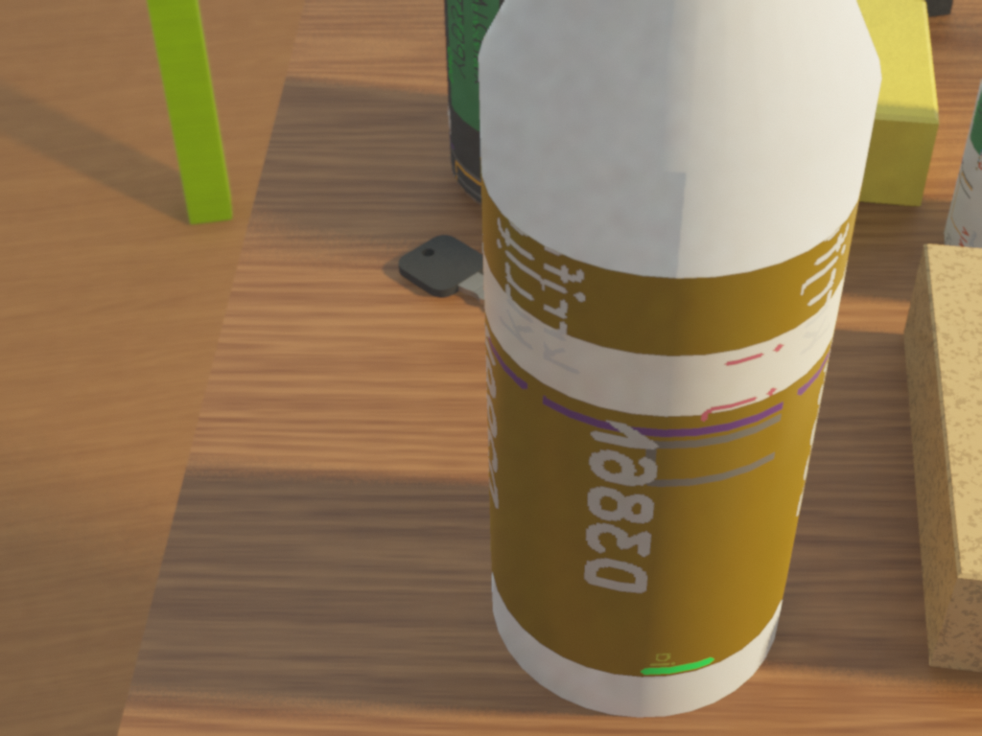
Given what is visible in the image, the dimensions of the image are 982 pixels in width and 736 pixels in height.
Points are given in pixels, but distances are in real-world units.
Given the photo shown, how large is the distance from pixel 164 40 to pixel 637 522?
4.504 ft

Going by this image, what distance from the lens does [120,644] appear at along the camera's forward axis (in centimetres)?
125.3

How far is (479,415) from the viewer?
0.389 meters

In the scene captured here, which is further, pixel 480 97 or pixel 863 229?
pixel 863 229

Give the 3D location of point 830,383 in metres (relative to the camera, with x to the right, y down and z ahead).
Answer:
(0.094, 0.004, 0.396)

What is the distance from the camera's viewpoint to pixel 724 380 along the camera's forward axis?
0.251 m

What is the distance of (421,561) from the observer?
0.352 metres

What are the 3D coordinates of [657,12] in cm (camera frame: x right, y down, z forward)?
(2.5, -5.3, 21.4)

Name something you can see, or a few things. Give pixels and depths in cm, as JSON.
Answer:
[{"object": "key", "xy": [445, 267], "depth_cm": 43.2}]

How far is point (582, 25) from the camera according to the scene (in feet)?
0.722

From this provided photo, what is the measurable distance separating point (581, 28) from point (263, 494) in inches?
7.32

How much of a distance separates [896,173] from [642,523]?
8.59 inches

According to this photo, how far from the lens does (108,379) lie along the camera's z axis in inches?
59.35

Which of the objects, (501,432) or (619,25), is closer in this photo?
(619,25)

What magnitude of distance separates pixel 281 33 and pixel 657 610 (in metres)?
1.856

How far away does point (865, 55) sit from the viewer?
233mm

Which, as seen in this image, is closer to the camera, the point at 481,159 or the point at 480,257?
the point at 481,159

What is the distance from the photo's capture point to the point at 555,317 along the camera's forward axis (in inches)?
9.81
